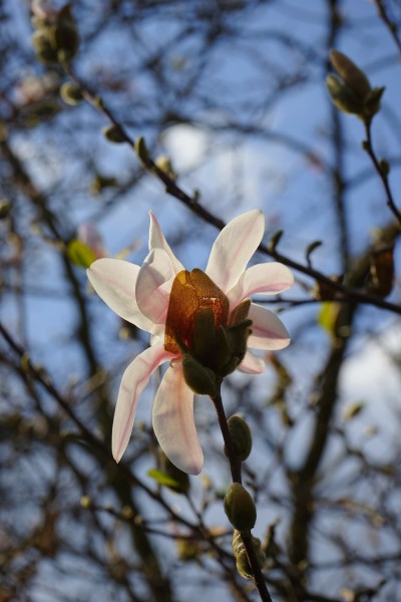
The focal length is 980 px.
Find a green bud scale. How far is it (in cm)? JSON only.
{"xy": [240, 508], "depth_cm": 32.2}
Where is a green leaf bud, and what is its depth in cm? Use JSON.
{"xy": [204, 333], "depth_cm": 33.3}
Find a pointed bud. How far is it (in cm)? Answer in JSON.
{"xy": [237, 343], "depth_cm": 34.0}
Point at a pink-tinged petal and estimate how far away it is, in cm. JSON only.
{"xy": [132, 394], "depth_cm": 34.5}
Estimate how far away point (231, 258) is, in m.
0.357
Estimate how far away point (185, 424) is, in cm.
35.3
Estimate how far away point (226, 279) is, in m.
0.358
